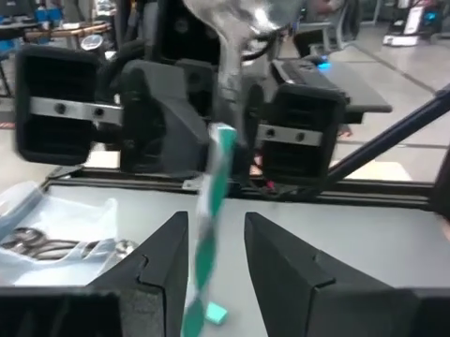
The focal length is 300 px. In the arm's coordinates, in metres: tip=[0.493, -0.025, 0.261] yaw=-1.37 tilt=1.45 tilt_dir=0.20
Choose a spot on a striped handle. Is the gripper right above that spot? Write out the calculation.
Striped handle: at (213, 190)
Going straight down, the gripper lands at: (218, 224)
Error right in the picture ≈ -0.001 m
Error up in the picture ≈ -0.001 m
Picture right, in the arm's axes = (cos(yaw), sin(yaw)) = (cos(-1.37), sin(-1.37)) = (0.199, -0.980)
Picture up, in the arm's axes = (-sin(yaw), cos(yaw)) = (0.980, 0.199)
Move = error right × picture right + error up × picture up = -0.001 × (0.199, -0.980) + (-0.001) × (0.980, 0.199) = (-0.001, 0.001) m
Goal = tip + move = (0.493, -0.025) + (-0.001, 0.001) = (0.492, -0.024) m
Distance to move = √((-0.001)² + 0.001²) = 0.001 m
Lined up (within 0.02 m)? 0.001 < 0.02, so yes
